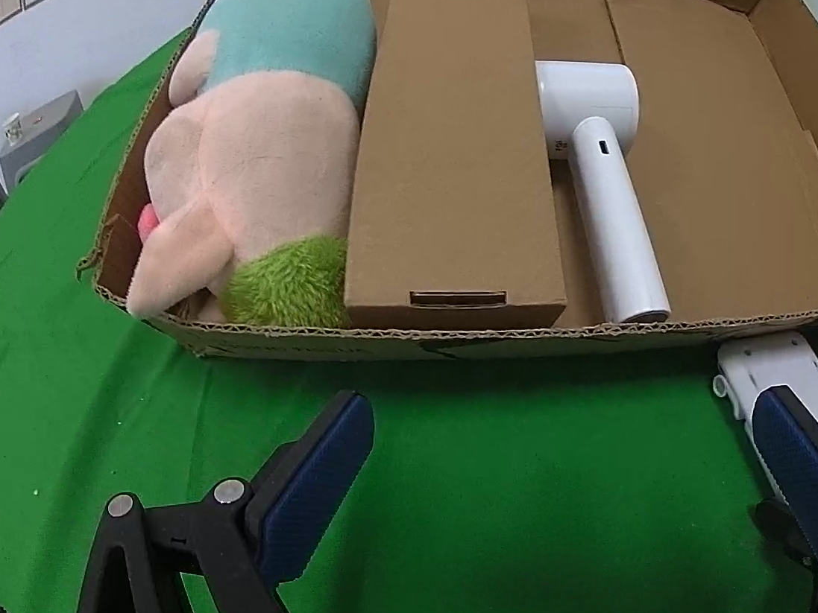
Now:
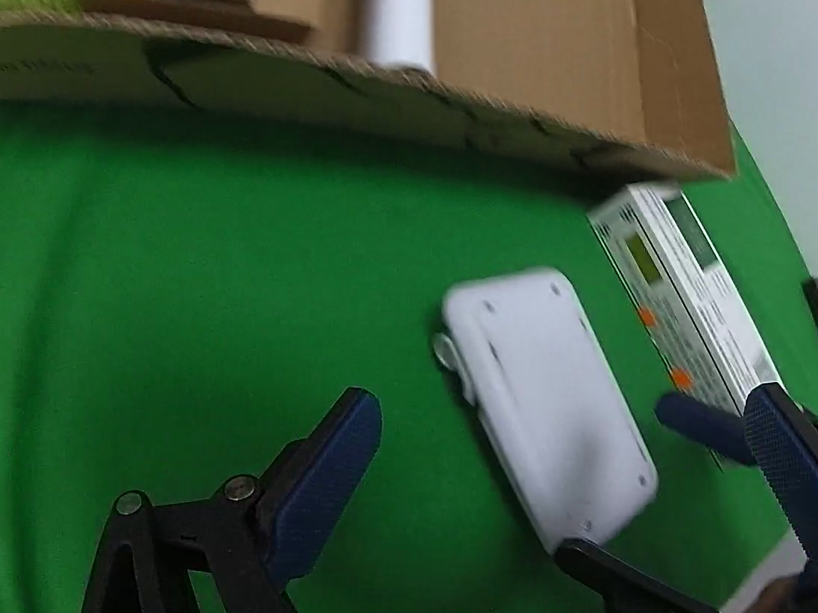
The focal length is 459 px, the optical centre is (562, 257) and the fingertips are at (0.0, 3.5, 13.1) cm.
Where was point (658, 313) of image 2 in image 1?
out of view
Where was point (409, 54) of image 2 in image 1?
[649, 304]
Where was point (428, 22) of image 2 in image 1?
[651, 257]
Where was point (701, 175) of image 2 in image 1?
out of view
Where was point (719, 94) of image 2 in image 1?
out of view
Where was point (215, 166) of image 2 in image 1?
[493, 401]
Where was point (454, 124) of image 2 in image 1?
[696, 337]
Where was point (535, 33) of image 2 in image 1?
[739, 210]
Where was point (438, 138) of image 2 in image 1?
[682, 344]
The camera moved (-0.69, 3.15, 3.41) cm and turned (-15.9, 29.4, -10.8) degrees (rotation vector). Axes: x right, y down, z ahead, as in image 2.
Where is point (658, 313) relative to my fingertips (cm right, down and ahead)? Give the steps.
In image 1: out of view, so can't triangulate
Depth by eye ≈ 25.0 cm
Right of the camera = (x - centre x) · depth / focal length = (658 - 562) · 25.0 / 459 = 5.2 cm
Down from the camera = (y - centre y) · depth / focal length = (313 - 257) · 25.0 / 459 = 3.1 cm
Offset = (right, down, depth) - fingertips = (5.2, 3.1, 25.0) - (0.0, 3.5, 13.1) = (5.2, -0.4, 11.9) cm
Between the fingers? no
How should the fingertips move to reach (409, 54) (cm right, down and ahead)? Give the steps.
In image 1: (649, 304)
Lens distortion: too large to triangulate
Depth by eye ≈ 13.5 cm
Right of the camera ≈ -5.0 cm
Down from the camera ≈ -6.7 cm
Offset = (right, down, depth) - fingertips = (-5.0, -6.7, 13.5) - (0.0, 3.5, 13.1) = (-5.0, -10.2, 0.4) cm
Between the fingers? no
